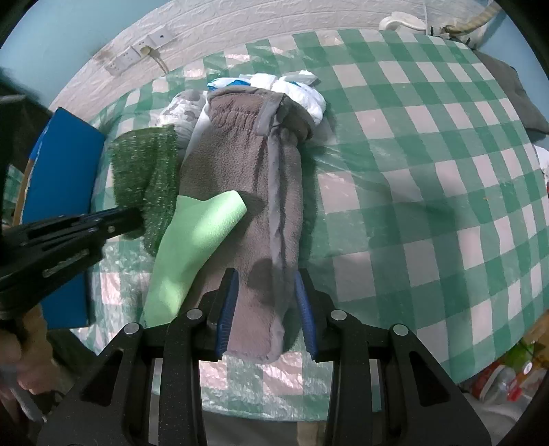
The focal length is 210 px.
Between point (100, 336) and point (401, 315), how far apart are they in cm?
33.1

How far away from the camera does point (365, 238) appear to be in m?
0.153

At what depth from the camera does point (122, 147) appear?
13.8 centimetres

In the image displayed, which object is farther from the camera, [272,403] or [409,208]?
[409,208]

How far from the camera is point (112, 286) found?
18.2 centimetres

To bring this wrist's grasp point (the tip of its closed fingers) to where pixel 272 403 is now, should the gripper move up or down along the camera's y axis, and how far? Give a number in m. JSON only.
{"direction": "down", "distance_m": 0.102}

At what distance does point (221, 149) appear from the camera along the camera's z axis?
135 millimetres

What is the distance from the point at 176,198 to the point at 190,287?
6.4cm

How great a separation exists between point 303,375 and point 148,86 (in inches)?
15.32

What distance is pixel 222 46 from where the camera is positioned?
1.917ft

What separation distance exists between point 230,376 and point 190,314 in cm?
10.8

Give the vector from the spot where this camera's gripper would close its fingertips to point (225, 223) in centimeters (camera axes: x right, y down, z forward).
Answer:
(-2.6, -3.6, 0.0)

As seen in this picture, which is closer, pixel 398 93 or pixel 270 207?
pixel 270 207

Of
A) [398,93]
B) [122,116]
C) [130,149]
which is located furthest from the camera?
[122,116]

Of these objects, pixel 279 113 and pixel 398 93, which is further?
pixel 398 93

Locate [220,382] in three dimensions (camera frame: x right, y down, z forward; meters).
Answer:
(-0.037, 0.132, 0.135)

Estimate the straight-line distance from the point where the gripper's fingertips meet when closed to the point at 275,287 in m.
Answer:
0.011

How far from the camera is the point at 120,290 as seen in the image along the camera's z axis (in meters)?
0.181

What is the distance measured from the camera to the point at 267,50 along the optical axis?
0.195 metres

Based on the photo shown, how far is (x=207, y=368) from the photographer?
0.144 metres

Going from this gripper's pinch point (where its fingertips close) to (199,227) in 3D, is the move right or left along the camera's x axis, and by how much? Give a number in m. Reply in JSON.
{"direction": "left", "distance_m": 0.042}

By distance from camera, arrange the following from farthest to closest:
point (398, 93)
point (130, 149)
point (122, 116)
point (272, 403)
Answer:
point (122, 116) > point (398, 93) > point (130, 149) > point (272, 403)

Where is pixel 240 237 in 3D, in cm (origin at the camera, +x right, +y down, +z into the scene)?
(-1.6, 1.0, 13.9)

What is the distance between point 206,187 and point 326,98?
152mm

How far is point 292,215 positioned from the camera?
14.6 centimetres

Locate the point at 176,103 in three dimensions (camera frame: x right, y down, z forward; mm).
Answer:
(-84, -113, 165)

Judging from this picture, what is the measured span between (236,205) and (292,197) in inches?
1.60
